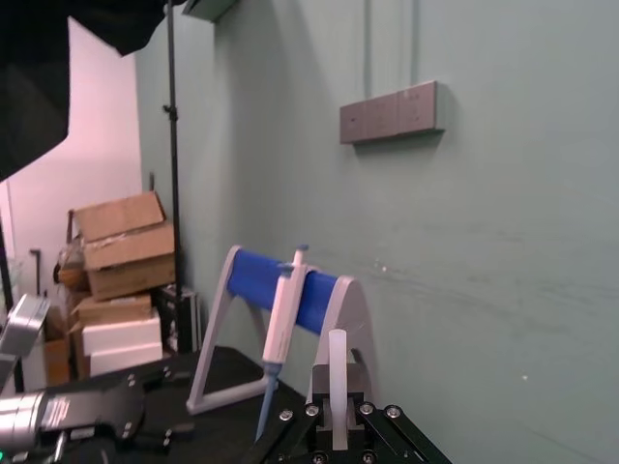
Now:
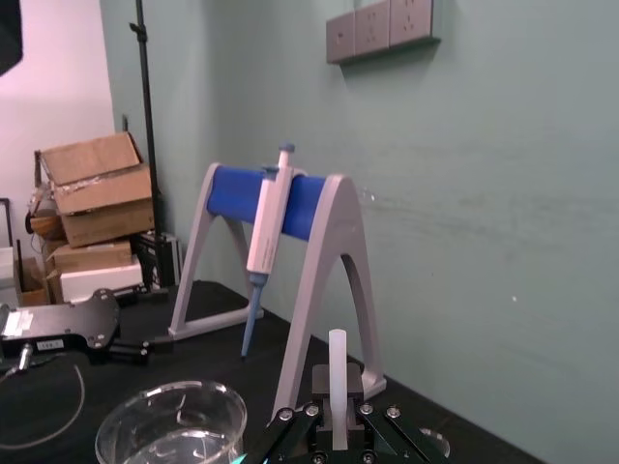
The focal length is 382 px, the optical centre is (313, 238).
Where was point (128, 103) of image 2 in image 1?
[155, 162]
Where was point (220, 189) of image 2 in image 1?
[240, 273]
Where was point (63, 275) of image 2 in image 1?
[85, 329]
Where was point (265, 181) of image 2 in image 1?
[281, 278]
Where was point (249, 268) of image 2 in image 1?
[264, 357]
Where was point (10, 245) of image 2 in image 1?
[37, 293]
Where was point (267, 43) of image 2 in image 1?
[286, 120]
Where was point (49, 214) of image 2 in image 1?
[77, 266]
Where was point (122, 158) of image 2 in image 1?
[148, 215]
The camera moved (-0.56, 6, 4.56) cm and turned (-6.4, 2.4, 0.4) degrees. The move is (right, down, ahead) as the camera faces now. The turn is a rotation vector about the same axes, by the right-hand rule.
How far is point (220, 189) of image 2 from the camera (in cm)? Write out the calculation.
In image 1: (240, 273)
Lens distortion: small
With the camera's turn undone = (240, 273) rotated by (6.4, -2.4, -0.4) degrees = (224, 231)
Parallax in y = 231 - 189 = 42 px
Pixels from centre = 231 - 238 = -7 px
Depth = (focal length × move down - pixels from centre × move ahead) / parallax = (382 × 6 - (-7) × 4.56) / 42 = (2292 - (-31.92)) / 42 = 2323.92 / 42 = 55.3 cm
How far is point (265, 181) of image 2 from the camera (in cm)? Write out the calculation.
In image 1: (281, 278)
Lens distortion: small
With the camera's turn undone = (281, 278) rotated by (6.4, -2.4, -0.4) degrees = (265, 236)
Parallax in y = 236 - 181 = 55 px
Pixels from centre = 236 - 238 = -2 px
Depth = (focal length × move down - pixels from centre × move ahead) / parallax = (382 × 6 - (-2) × 4.56) / 55 = (2292 - (-9.12)) / 55 = 2301.12 / 55 = 41.8 cm
